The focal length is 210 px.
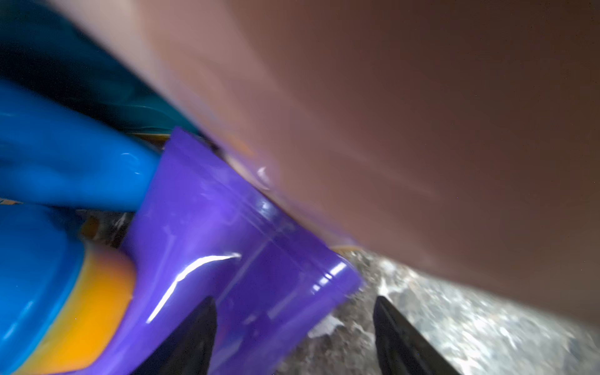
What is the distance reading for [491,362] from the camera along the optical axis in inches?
4.70

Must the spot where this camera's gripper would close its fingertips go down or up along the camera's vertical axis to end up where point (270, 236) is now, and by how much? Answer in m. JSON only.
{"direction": "up", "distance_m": 0.023}

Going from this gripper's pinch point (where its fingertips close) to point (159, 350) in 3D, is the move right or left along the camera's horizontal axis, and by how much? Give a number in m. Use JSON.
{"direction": "left", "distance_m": 0.042}

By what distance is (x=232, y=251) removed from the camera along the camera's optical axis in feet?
0.411

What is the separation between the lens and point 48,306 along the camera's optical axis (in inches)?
3.68

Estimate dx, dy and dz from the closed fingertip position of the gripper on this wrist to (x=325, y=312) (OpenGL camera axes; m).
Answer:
(0.018, -0.016, -0.024)

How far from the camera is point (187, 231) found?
5.15 inches

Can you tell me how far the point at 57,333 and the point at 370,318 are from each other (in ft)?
0.555

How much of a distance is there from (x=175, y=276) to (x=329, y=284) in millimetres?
90

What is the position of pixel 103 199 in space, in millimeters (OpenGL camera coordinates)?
(-149, -9, -165)

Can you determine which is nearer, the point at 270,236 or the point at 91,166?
the point at 270,236

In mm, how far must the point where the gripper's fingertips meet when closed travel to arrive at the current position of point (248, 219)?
53

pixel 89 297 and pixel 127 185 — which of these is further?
pixel 127 185

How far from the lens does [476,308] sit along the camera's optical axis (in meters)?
0.129

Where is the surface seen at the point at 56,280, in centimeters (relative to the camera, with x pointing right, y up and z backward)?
(-11.1, -4.1, -9.8)

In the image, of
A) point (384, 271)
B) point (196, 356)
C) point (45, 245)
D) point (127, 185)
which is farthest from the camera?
point (127, 185)

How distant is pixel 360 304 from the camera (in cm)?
14.8

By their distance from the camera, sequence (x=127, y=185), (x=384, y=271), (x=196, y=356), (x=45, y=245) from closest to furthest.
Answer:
(x=196, y=356), (x=45, y=245), (x=384, y=271), (x=127, y=185)

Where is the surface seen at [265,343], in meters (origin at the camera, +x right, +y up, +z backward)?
(-0.015, -0.080, -0.115)

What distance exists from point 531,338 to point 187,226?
0.684ft

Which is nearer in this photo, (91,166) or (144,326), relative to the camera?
(144,326)

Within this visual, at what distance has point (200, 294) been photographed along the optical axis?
0.399 ft

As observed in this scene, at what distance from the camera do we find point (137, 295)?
0.409 ft

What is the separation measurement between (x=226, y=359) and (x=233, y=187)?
0.293ft

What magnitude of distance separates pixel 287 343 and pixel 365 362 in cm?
5.9

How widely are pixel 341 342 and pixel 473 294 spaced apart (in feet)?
0.291

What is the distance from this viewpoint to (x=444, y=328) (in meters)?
0.130
